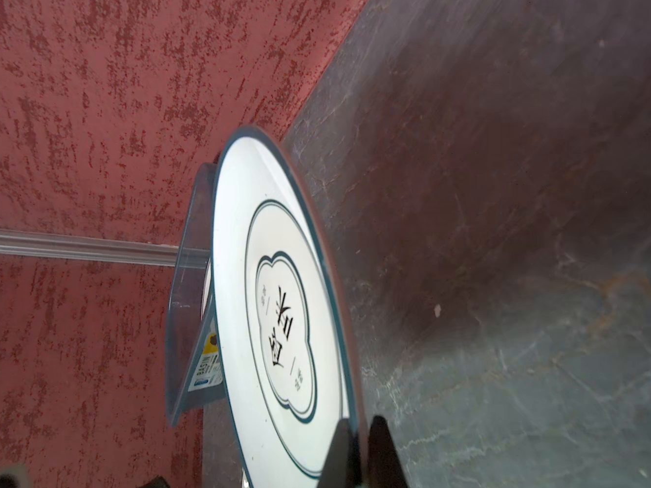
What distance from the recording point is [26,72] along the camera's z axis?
1.293 feet

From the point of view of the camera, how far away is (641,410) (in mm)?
114

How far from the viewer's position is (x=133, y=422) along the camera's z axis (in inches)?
27.06

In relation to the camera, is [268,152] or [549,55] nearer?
[268,152]

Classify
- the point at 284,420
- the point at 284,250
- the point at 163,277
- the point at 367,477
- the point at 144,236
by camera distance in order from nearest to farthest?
the point at 367,477
the point at 284,250
the point at 284,420
the point at 144,236
the point at 163,277

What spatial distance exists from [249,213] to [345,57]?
0.24 meters

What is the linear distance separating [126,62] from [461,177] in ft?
1.27

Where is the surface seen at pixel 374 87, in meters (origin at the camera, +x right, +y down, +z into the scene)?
(0.044, -0.129, 0.290)

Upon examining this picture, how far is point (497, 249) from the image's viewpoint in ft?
0.57

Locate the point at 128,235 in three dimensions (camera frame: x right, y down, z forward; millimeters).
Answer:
(-421, -17, 757)

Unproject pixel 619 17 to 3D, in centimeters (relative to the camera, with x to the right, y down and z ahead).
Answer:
(12.9, -9.3, 13.4)

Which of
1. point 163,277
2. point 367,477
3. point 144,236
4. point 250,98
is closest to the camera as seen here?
point 367,477

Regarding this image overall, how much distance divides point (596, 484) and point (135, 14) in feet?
1.57

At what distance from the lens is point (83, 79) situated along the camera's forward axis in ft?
1.34

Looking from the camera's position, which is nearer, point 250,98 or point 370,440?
point 370,440

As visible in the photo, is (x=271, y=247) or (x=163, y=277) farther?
(x=163, y=277)

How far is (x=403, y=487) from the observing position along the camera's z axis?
0.07 m

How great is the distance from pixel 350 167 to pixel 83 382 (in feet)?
2.25

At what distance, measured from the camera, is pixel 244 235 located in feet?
0.62

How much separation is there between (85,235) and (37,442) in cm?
36.2

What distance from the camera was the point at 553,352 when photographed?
14.3cm

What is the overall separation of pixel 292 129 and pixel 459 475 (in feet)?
1.27

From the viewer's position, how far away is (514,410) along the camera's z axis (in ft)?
0.51
